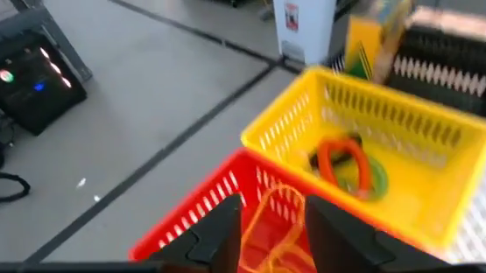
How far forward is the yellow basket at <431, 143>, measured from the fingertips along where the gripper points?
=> around 12.9 centimeters
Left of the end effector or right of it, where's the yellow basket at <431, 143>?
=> right
